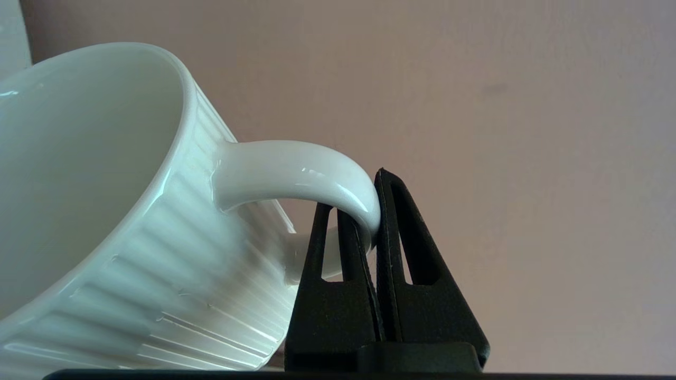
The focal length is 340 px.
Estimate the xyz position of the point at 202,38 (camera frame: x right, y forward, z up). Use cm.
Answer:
(-10.5, 25.7, 11.6)

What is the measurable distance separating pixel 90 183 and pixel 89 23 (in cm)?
21.5

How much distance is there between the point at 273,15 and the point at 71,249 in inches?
7.80

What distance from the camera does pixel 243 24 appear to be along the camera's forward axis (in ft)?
0.821

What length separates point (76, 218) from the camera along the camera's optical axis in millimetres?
125

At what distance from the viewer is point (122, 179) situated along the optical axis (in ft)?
0.420

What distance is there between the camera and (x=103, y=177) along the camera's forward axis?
0.126m

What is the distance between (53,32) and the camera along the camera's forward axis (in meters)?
0.264

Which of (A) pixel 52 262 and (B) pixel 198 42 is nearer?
(A) pixel 52 262

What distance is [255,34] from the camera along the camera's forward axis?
0.251 meters

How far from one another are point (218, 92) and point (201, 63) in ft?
0.081

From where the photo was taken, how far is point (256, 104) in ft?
0.909

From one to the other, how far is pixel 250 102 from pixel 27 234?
0.186 m

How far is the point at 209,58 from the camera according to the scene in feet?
0.866

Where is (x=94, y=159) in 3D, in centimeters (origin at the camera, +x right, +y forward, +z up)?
(-8.8, 12.1, 1.2)

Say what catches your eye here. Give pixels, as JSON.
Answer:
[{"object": "ribbed cup", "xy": [105, 210]}]
